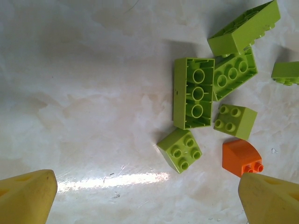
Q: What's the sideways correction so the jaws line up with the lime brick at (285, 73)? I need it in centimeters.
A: Something like 16.6 cm to the right.
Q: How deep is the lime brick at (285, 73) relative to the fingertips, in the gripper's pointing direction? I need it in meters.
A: Still 0.150 m.
